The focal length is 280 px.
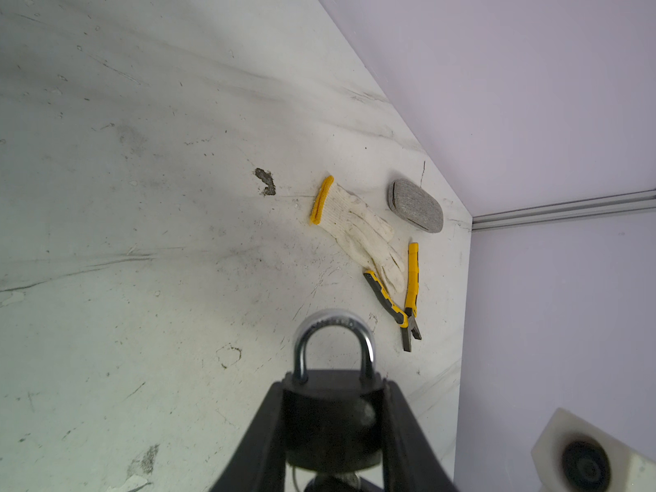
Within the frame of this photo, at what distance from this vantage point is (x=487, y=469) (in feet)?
1.915

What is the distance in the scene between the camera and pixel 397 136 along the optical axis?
502 mm

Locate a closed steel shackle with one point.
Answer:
(335, 337)

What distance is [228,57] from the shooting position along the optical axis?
28.5 cm

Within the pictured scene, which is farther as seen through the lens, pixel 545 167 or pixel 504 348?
pixel 504 348

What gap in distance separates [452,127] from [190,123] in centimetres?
48.2

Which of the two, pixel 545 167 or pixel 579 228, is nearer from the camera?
pixel 545 167

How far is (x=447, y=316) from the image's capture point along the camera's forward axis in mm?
588

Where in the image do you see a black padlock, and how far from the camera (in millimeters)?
[333,408], 85 millimeters

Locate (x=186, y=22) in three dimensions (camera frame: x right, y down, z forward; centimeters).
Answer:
(-13.1, -19.5, 25.9)

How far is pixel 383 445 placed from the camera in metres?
0.088

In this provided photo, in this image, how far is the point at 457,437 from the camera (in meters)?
0.638

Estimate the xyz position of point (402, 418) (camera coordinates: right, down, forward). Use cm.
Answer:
(2.0, 4.3, 7.5)

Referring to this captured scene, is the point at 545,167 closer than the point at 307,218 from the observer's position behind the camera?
No

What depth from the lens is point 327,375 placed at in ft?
0.315

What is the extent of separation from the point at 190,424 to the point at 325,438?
208 mm

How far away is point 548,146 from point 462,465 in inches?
25.74

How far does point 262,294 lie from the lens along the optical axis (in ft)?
0.961

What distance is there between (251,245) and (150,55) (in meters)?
0.175
